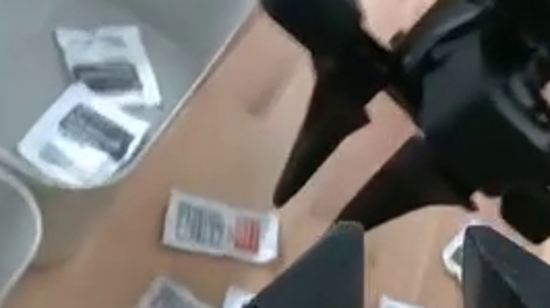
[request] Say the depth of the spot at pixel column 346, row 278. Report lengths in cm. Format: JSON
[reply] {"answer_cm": 8.4}
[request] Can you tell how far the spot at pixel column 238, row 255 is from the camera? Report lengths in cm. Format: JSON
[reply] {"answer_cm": 36.4}
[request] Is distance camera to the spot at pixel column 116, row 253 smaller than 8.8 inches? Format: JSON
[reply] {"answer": false}
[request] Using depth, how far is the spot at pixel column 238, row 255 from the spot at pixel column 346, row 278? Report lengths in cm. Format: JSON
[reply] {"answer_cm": 28.5}
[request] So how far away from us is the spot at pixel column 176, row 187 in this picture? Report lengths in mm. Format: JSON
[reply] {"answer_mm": 374}
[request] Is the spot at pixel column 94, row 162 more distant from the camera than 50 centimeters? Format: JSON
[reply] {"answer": false}
